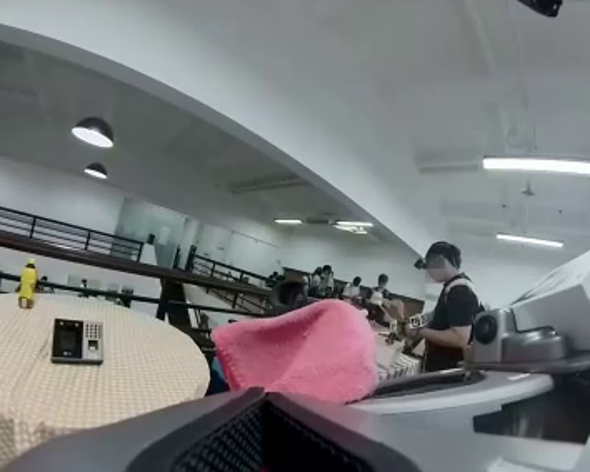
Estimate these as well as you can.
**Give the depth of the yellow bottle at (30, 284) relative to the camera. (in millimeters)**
778 mm.

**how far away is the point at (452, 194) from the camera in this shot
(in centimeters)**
554.7 cm.

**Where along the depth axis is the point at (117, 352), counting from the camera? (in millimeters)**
750 mm.

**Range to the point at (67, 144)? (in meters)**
5.296 m.

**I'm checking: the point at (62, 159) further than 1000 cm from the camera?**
No.

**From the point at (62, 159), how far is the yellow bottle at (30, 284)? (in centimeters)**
744.0 cm.

